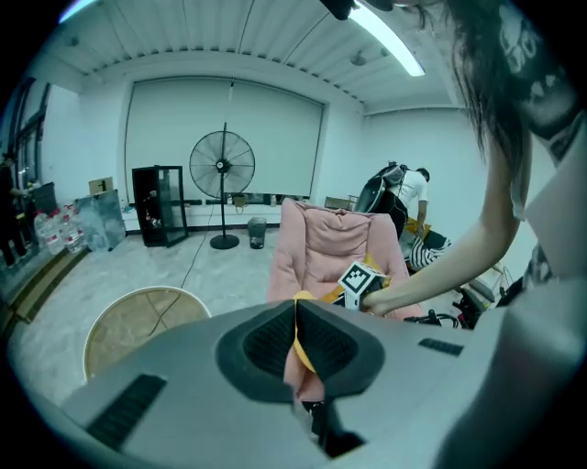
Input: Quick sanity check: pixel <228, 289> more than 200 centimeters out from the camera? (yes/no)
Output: no
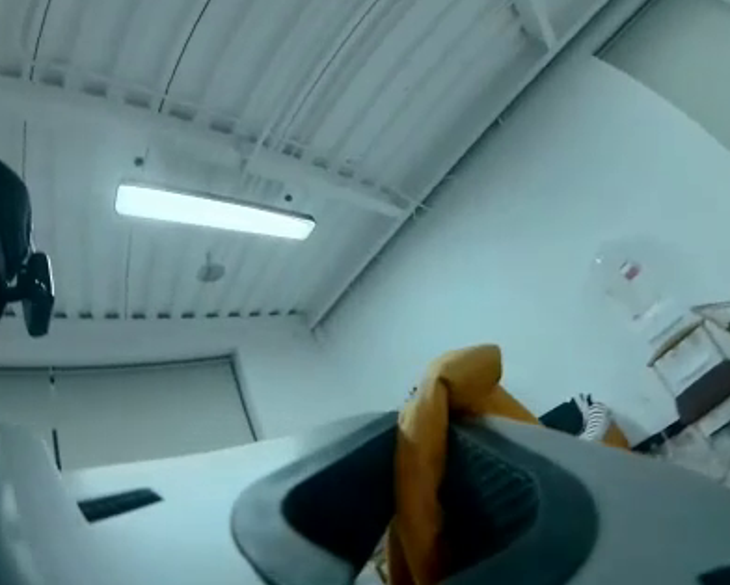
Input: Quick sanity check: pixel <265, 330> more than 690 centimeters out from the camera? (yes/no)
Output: no
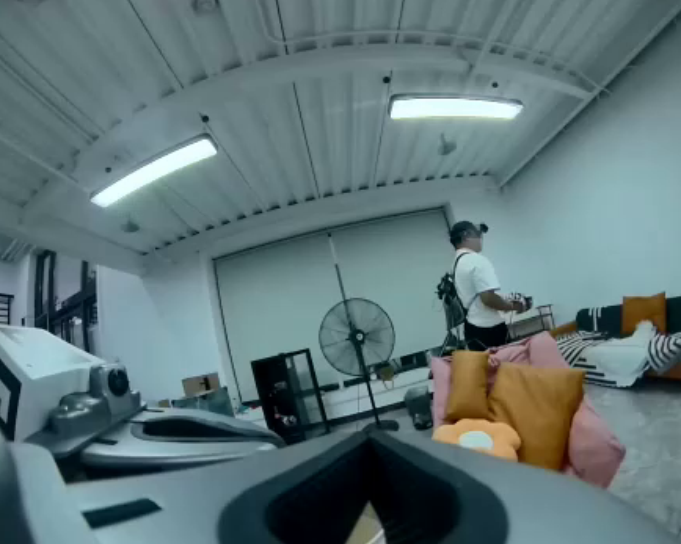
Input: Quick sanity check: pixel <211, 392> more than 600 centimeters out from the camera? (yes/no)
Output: no
